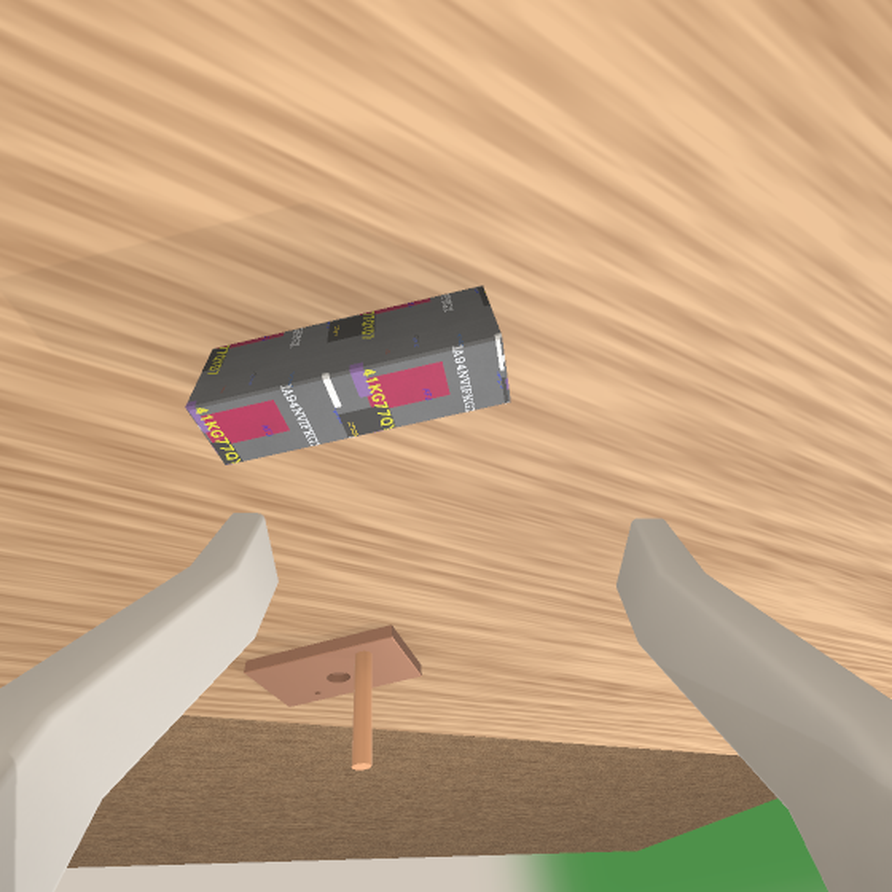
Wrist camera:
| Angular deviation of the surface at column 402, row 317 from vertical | 0° |
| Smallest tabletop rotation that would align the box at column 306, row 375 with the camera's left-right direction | 11° |
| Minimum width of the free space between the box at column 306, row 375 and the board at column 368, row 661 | 17.5 centimetres |
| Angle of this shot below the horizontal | 48° |
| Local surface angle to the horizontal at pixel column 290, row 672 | 0° |
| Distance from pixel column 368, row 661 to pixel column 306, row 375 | 21.6 centimetres |
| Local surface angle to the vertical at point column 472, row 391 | 90° |
